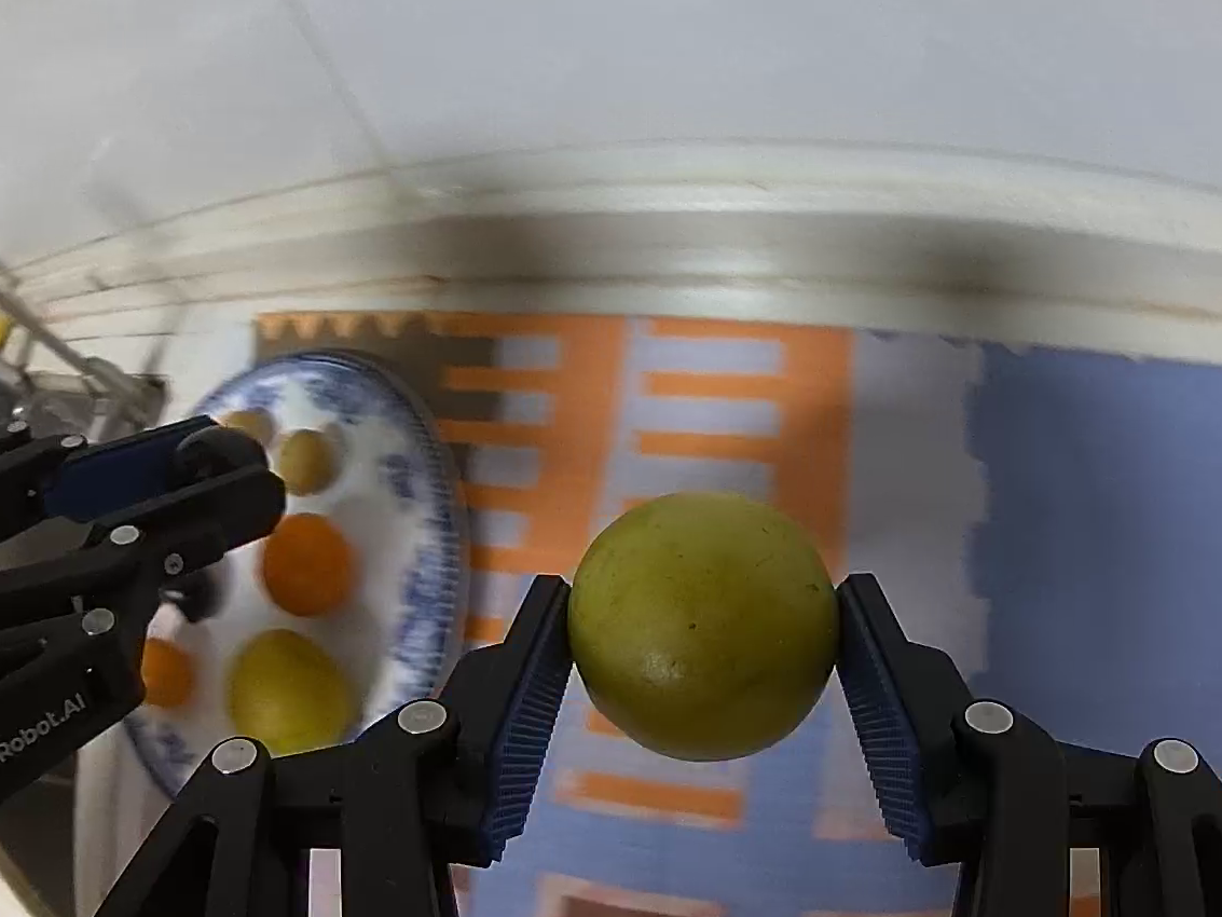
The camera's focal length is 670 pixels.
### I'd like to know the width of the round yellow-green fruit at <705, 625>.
4.5 cm.

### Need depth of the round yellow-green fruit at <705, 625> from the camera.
9.6 cm.

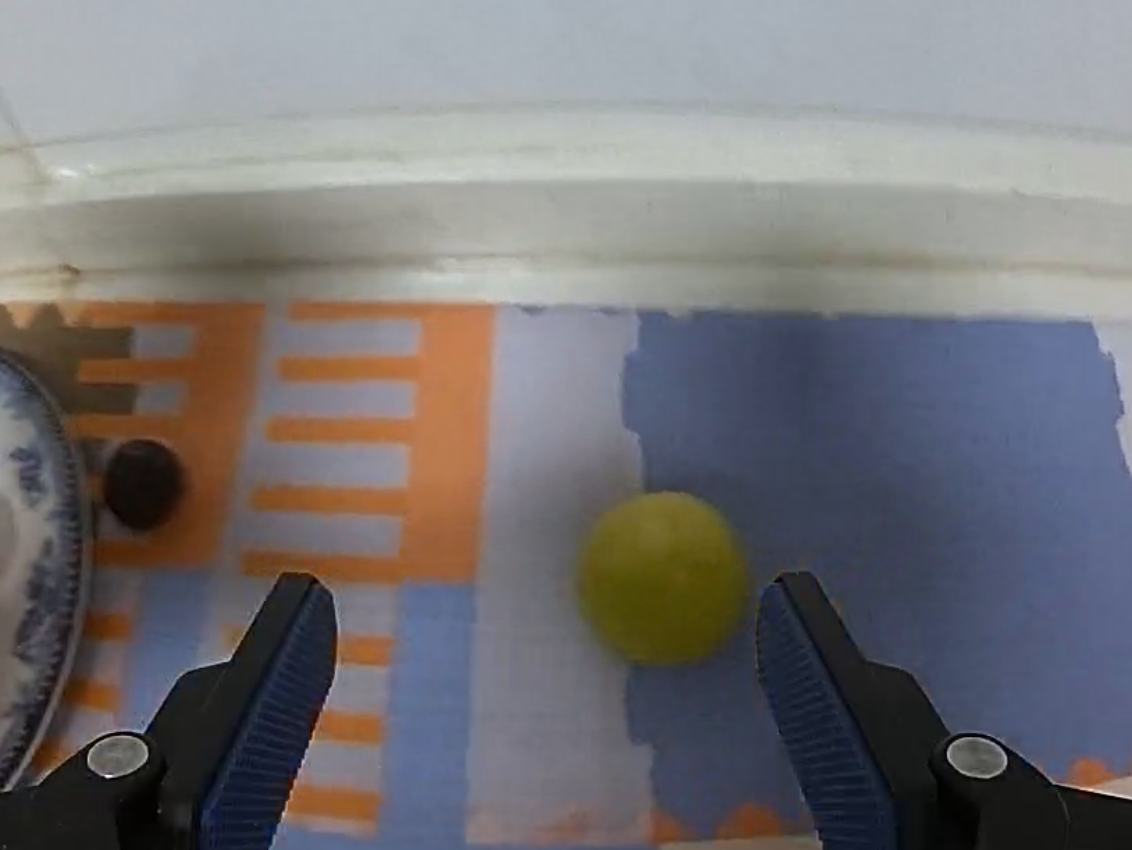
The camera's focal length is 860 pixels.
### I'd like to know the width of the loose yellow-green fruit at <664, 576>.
4.6 cm.

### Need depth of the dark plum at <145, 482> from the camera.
25.4 cm.

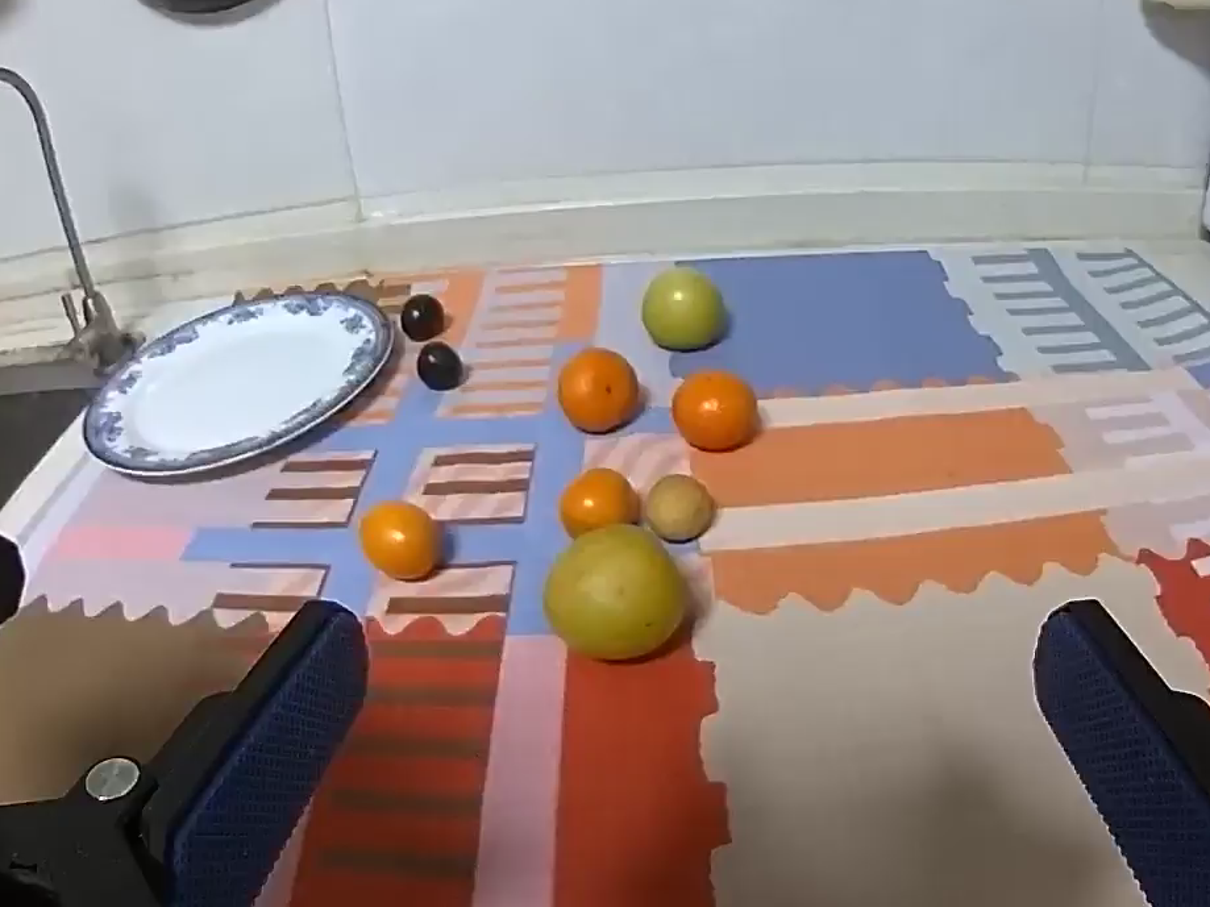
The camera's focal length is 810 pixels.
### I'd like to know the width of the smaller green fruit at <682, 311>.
5.0 cm.

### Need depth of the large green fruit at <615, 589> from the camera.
26.4 cm.

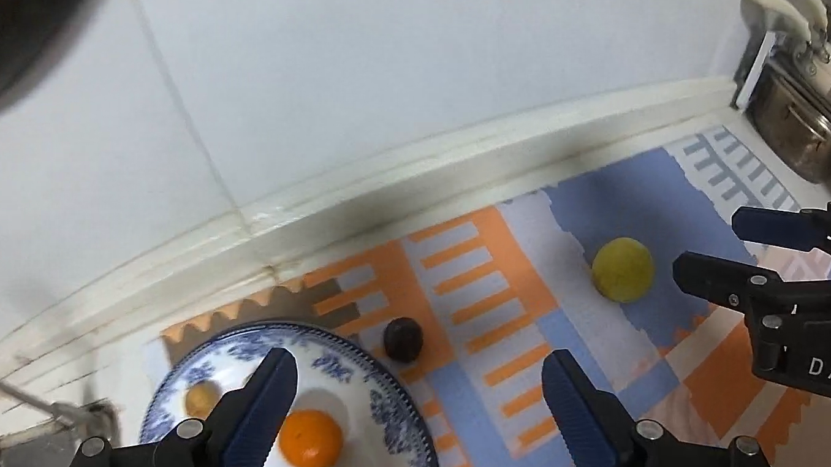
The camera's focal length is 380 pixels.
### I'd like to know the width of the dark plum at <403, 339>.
2.7 cm.

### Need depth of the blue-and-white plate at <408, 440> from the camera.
20.6 cm.

